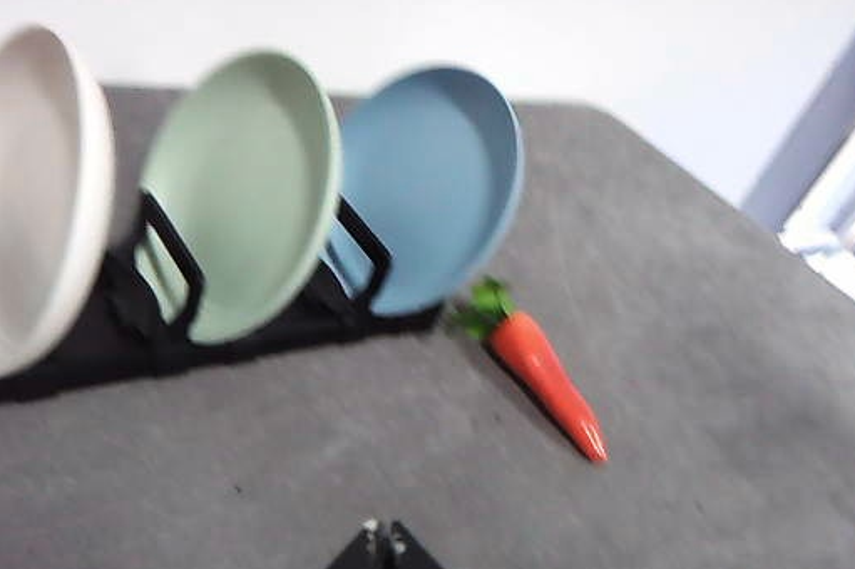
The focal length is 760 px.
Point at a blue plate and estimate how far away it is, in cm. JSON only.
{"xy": [432, 149], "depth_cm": 60.2}
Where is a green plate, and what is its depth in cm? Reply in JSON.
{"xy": [243, 168], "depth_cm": 52.7}
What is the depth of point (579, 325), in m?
0.713
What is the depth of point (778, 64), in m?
1.426
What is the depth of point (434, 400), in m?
0.574
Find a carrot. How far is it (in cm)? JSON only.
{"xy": [511, 333], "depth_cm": 61.2}
